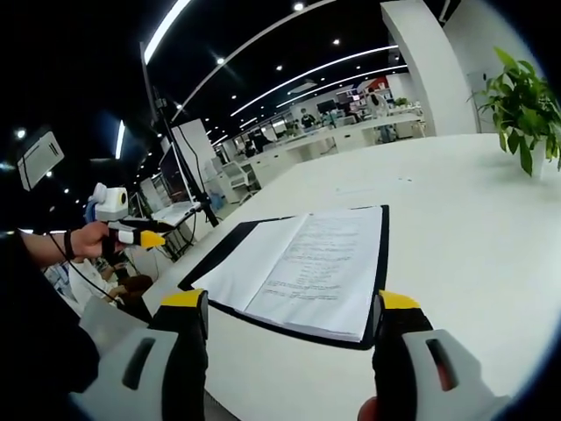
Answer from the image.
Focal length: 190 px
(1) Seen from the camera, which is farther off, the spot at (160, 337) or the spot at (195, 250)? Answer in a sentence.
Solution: Given the spot at (160, 337) and the spot at (195, 250), the farther one from the lens is the spot at (195, 250).
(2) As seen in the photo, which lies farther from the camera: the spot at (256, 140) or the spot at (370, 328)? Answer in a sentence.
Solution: Out of the spot at (256, 140) and the spot at (370, 328), the one further from the camera is the spot at (256, 140).
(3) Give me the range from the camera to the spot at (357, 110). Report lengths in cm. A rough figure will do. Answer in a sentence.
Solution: The distance between the lens and the spot at (357, 110) is 409 cm.
